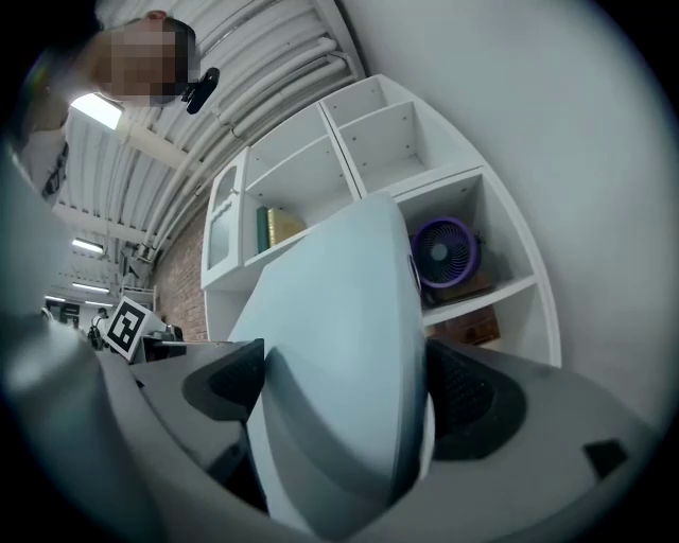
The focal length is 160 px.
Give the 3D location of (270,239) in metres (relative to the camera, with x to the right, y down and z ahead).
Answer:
(-0.258, -0.099, 0.551)

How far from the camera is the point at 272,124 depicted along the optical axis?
3.307 ft

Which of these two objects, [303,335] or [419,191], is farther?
[419,191]

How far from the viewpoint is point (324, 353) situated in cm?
7.5

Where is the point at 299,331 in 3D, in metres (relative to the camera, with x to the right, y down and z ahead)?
(-0.026, 0.041, 0.095)

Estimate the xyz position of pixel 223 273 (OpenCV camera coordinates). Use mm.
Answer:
(-411, 24, 487)

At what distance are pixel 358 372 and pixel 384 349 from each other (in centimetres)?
1.6

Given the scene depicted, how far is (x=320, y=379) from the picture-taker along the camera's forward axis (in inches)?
2.66

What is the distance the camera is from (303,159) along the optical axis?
1.644ft

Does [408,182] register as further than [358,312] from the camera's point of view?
Yes

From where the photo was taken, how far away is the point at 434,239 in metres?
0.329

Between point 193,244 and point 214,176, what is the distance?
2.620ft

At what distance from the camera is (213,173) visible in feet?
4.121

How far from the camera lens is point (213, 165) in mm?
1196

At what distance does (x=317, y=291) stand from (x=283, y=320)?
1.36 inches

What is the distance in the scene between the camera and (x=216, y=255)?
0.543 m

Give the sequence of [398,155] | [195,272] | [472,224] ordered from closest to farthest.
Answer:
1. [472,224]
2. [398,155]
3. [195,272]

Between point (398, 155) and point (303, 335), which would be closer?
point (303, 335)

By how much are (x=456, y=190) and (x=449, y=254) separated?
153 mm

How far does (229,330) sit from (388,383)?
2.527 ft

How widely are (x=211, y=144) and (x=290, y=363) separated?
1.878 meters

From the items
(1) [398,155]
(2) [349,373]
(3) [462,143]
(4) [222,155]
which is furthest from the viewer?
(4) [222,155]

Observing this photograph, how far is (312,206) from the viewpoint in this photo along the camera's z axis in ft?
2.339
